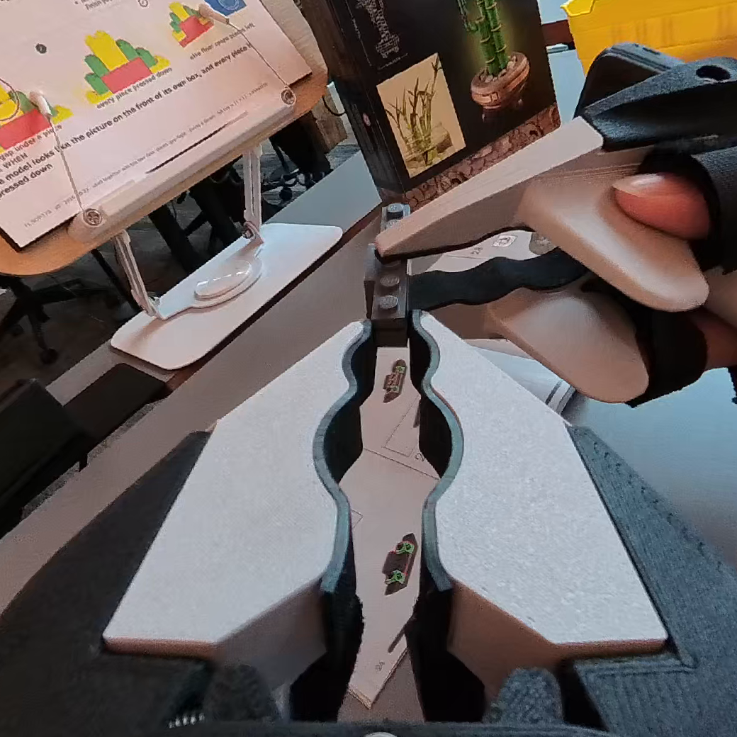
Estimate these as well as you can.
nearer the camera, the spot at (33, 515) or the open booklet at (386, 502): The open booklet at (386, 502)
depth of the spot at (263, 267): 23 in
extra depth of the spot at (529, 25) over the spot at (170, 484): 17 in
the spot at (553, 540) depth estimate: 3 in
Distance (the open booklet at (386, 502), the spot at (553, 540)): 9 in
depth at the spot at (396, 282): 6 in
measured depth of the spot at (506, 191): 6 in
est. distance the spot at (33, 515) to the spot at (263, 267): 12 in
